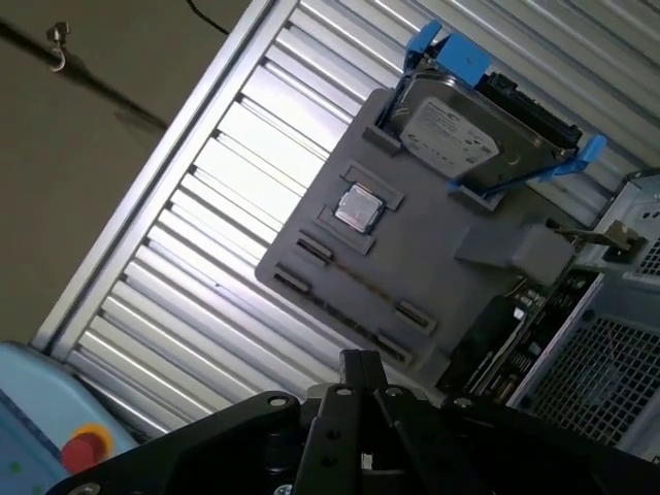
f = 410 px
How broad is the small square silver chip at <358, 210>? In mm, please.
35 millimeters
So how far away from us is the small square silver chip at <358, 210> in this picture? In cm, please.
35.7 centimeters
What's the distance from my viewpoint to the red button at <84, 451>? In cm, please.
33.2 centimeters
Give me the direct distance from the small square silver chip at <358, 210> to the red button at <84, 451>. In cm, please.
30.4 centimeters
